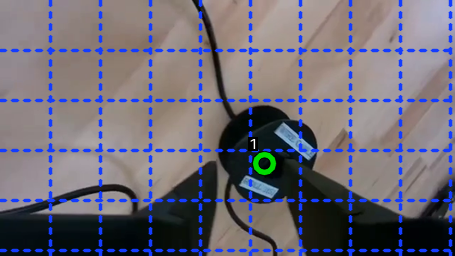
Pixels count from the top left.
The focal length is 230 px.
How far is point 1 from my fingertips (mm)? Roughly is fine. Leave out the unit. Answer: 59
